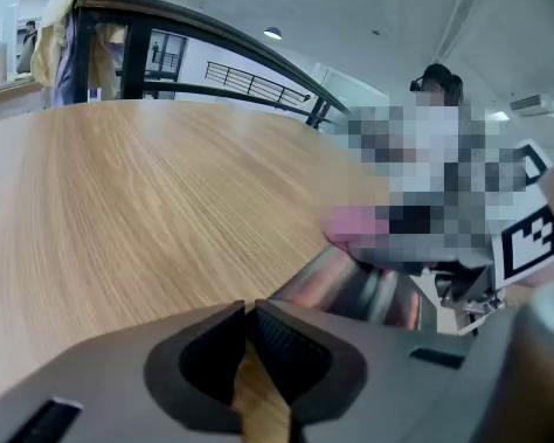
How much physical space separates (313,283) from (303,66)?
6.78 meters

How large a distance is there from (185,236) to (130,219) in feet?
0.16

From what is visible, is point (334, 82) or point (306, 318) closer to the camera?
point (306, 318)

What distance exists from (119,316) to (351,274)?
0.661 ft

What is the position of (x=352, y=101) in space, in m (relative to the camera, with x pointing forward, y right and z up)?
(4.789, 2.495, 3.712)

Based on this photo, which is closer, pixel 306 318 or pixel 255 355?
pixel 306 318

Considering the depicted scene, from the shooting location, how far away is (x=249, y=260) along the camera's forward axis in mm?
140

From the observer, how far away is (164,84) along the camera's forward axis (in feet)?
1.31

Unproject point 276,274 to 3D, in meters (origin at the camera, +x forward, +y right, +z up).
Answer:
(0.143, 0.000, -0.043)

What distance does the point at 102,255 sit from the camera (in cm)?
8.1

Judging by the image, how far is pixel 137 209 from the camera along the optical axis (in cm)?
11.8

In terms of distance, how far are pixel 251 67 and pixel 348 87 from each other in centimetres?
320.6

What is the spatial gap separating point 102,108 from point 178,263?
0.37 m

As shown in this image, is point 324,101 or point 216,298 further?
point 324,101

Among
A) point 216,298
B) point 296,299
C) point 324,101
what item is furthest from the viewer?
point 324,101

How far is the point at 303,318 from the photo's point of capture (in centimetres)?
8.3

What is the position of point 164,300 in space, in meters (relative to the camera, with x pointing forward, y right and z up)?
(0.088, -0.066, -0.050)

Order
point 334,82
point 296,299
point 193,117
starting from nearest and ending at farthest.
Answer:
1. point 296,299
2. point 193,117
3. point 334,82

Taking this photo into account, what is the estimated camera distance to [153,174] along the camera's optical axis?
0.500 feet

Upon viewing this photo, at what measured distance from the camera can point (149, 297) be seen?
84 millimetres

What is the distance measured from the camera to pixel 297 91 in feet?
16.78

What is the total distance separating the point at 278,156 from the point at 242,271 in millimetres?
273

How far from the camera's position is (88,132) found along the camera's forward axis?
142mm
